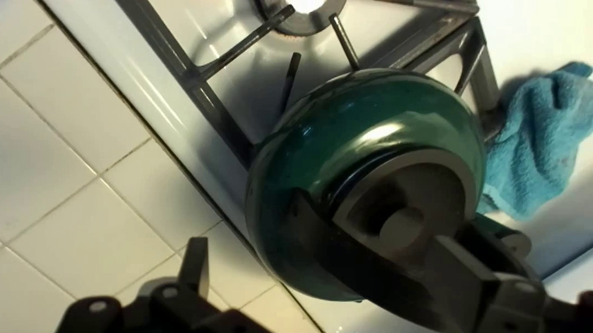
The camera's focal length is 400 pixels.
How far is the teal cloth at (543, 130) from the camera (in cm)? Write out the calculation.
Physical size ≈ 16.7 cm
Edges: (506, 213), (575, 62)
Size in pixels = √((575 - 506)² + (213 - 62)²) = 166 px
Depth = focal length × physical size / size in pixels = 400 × 16.7 / 166 = 40.2 cm
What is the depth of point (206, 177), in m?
0.385
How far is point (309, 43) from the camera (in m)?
0.360
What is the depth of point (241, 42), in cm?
33.0
